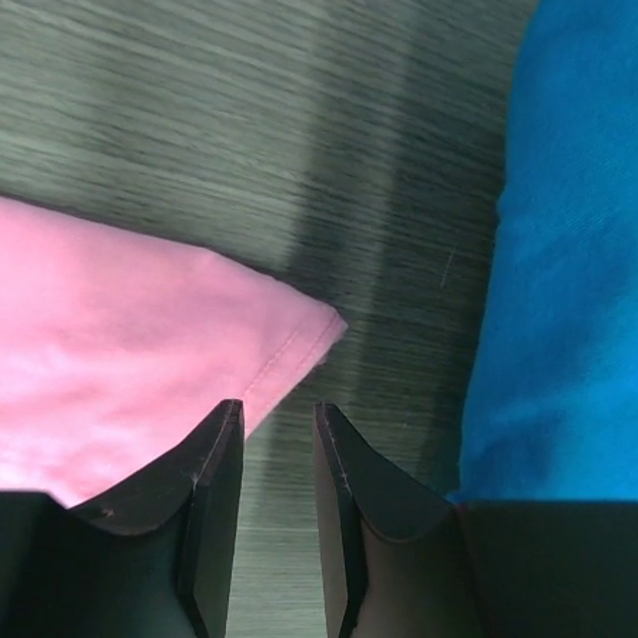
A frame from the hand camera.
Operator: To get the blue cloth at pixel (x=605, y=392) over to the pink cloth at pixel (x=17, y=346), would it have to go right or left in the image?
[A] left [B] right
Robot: [A]
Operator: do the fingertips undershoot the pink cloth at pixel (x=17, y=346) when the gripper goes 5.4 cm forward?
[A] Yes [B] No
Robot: [B]
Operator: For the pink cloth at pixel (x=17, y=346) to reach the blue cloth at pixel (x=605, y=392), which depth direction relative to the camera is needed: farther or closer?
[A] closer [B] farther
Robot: [A]
